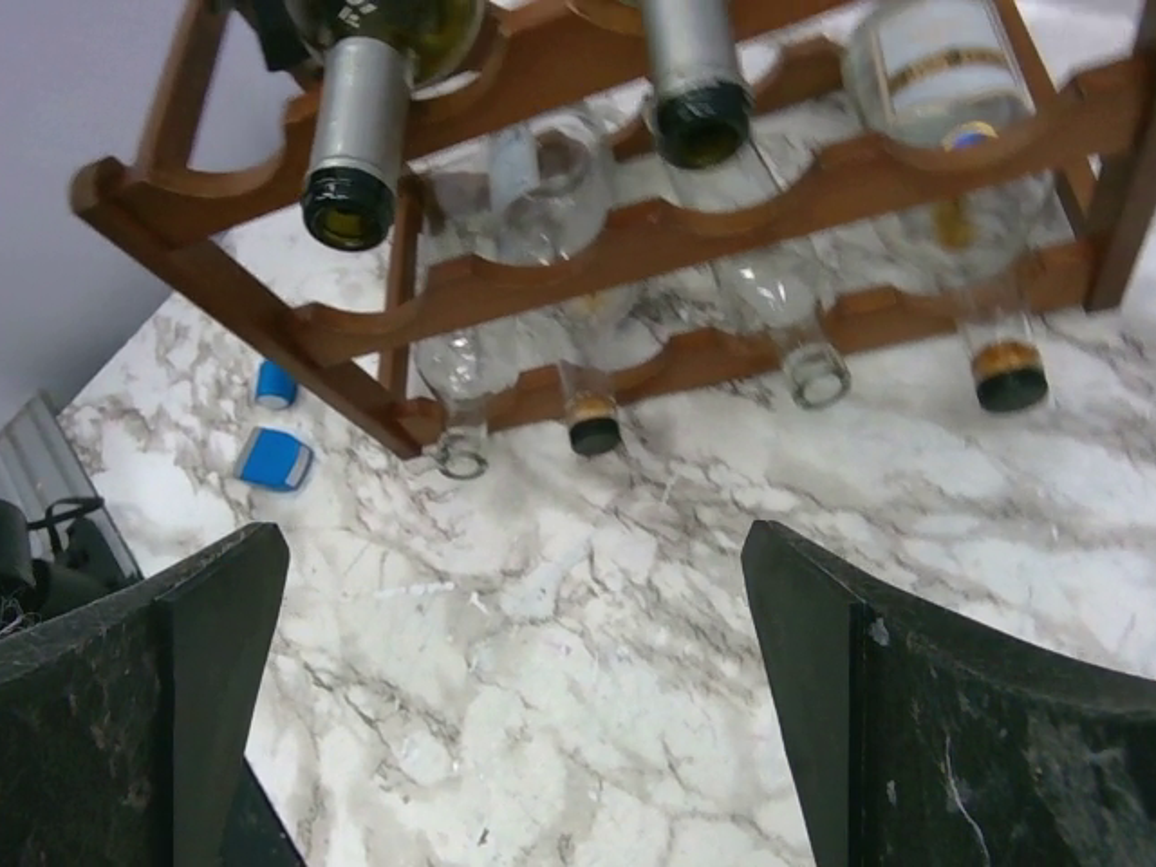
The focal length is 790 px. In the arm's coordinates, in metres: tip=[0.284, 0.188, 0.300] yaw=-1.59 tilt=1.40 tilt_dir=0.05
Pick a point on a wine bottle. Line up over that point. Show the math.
Wine bottle: pixel (701, 118)
Where the gripper would land: (758, 746)
Offset right in the image: about 0.043 m, after correcting for the viewing angle (in raw pixels, the point is left of the landing spot)
Offset up in the image: about 0.132 m
Image right, in the arm's axes = (cos(yaw), sin(yaw)) = (cos(-1.59), sin(-1.59)) = (-0.019, -1.000)
Image up, in the arm's axes = (-sin(yaw), cos(yaw)) = (1.000, -0.019)
Move = offset right * image right + offset up * image up = 0.043 * (-0.019, -1.000) + 0.132 * (1.000, -0.019) = (0.131, -0.046) m
Target = tip + move = (0.284, 0.188) + (0.131, -0.046) = (0.415, 0.142) m
Distance to move = sqrt(0.131^2 + (-0.046)^2) = 0.139 m
Lined up before the move (within 0.02 m)? 0.139 >= 0.02, so no
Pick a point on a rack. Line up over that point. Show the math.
Rack: pixel (154, 203)
Where the gripper would land: (758, 746)
Offset right in the image: about -0.188 m
Offset up in the image: about 0.198 m
Image right, in the arm's axes = (cos(yaw), sin(yaw)) = (cos(-1.59), sin(-1.59)) = (-0.019, -1.000)
Image up, in the arm's axes = (-sin(yaw), cos(yaw)) = (1.000, -0.019)
Move = offset right * image right + offset up * image up = -0.188 * (-0.019, -1.000) + 0.198 * (1.000, -0.019) = (0.202, 0.184) m
Target = tip + move = (0.284, 0.188) + (0.202, 0.184) = (0.486, 0.372) m
Distance to move = sqrt(0.202^2 + 0.184^2) = 0.273 m
Lined up before the move (within 0.02 m)? 0.273 >= 0.02, so no
